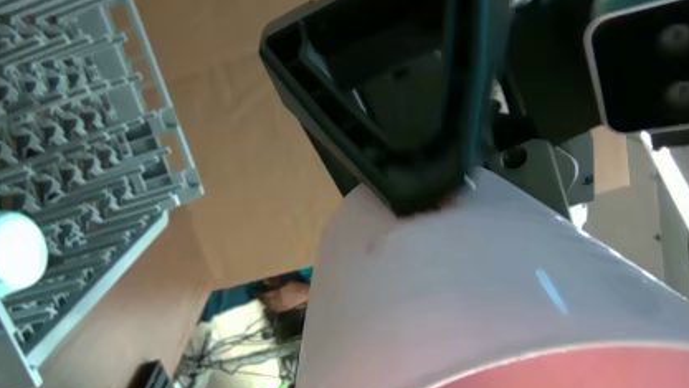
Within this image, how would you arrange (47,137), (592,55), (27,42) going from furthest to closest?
(47,137) > (27,42) > (592,55)

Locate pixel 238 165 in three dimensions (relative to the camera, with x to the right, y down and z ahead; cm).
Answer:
(-19.4, -5.1, 97.1)

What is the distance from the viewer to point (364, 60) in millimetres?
145

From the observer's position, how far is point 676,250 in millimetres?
3495

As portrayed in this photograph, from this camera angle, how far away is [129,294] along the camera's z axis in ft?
2.30

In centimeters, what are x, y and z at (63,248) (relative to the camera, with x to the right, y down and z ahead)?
(-30.0, 5.7, 54.1)

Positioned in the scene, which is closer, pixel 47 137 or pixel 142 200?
pixel 47 137

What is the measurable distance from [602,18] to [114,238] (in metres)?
0.55

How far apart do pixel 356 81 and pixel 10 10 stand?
0.58 meters

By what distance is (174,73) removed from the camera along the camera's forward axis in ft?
3.00

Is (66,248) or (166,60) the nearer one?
(66,248)

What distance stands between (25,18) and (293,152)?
477mm

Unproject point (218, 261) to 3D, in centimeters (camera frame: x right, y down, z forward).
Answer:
(-24.7, 13.3, 103.0)

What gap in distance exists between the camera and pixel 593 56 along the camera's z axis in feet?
0.56

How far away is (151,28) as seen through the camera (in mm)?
888

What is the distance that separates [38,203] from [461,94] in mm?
550

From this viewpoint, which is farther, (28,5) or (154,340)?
(154,340)

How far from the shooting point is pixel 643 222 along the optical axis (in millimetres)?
3561

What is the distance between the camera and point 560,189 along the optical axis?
0.609 feet

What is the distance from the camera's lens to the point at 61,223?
0.54 meters

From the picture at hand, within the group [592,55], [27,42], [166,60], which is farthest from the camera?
[166,60]

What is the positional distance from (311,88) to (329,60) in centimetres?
2.1

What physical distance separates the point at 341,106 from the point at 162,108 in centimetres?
70.6
